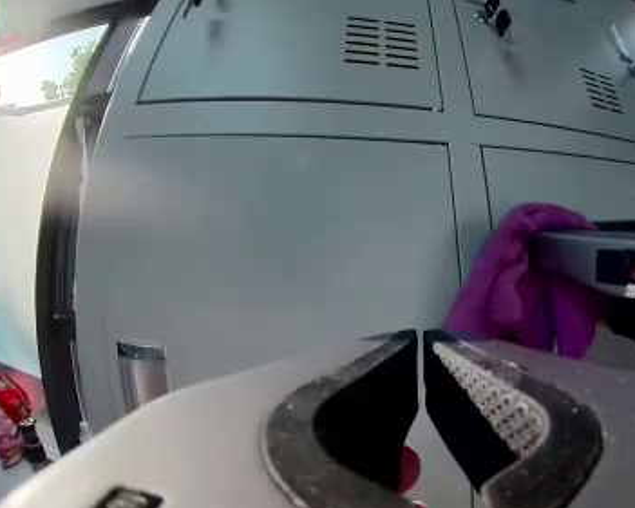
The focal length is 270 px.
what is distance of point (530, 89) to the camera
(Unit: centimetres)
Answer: 18.0 cm
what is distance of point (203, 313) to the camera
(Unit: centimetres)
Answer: 19.0 cm
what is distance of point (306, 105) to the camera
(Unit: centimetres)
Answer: 19.5 cm
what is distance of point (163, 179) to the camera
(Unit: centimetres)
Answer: 19.9 cm
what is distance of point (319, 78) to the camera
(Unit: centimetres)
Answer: 19.6 cm
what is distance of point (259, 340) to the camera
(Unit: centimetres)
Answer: 18.6 cm
